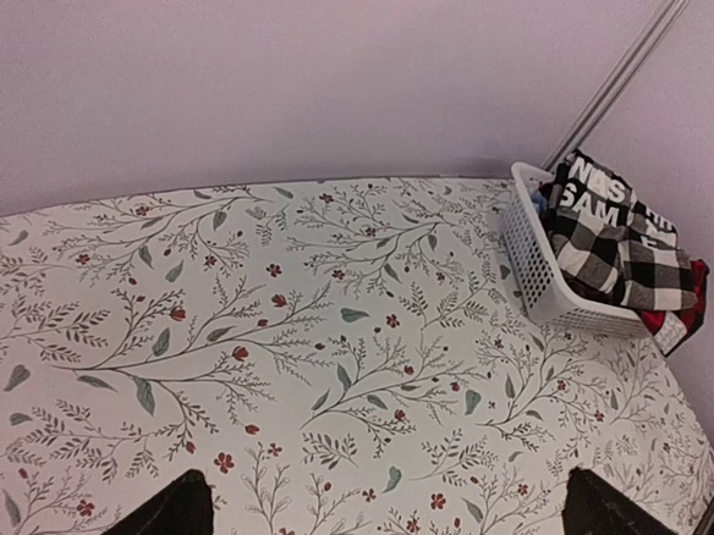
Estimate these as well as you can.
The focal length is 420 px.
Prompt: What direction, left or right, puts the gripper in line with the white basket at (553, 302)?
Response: I'd say right.

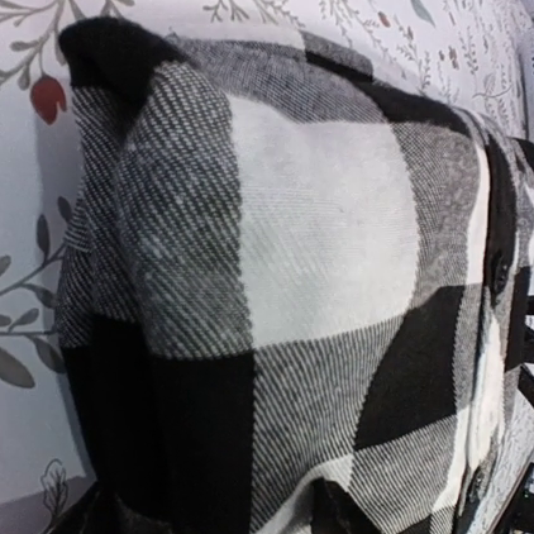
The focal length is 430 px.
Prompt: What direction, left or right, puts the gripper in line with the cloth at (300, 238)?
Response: I'd say right.

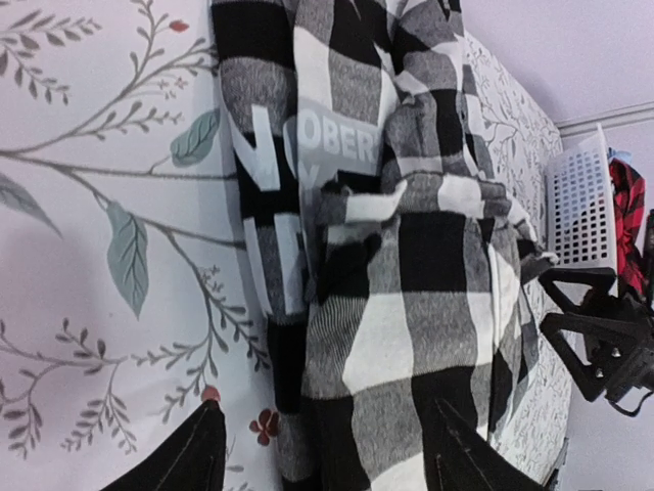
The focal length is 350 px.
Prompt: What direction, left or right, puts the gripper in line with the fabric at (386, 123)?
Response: I'd say right.

